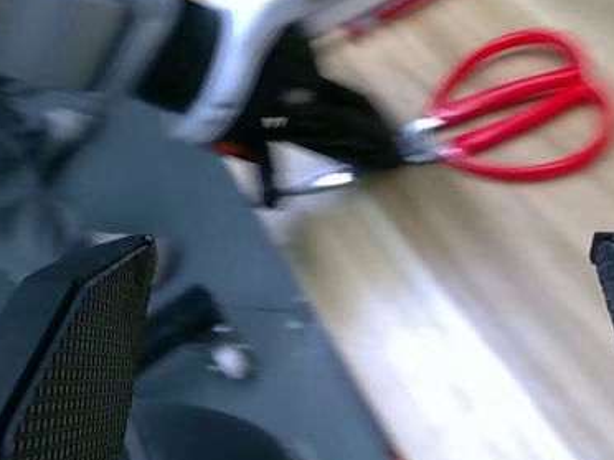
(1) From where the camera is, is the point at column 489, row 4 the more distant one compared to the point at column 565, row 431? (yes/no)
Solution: Yes
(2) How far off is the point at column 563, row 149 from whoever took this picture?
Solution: 31.4 centimetres
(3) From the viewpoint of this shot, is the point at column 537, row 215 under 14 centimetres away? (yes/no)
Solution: No
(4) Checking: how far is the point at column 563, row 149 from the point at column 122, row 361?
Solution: 27.6 centimetres
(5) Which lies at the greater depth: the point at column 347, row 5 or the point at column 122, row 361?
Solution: The point at column 347, row 5
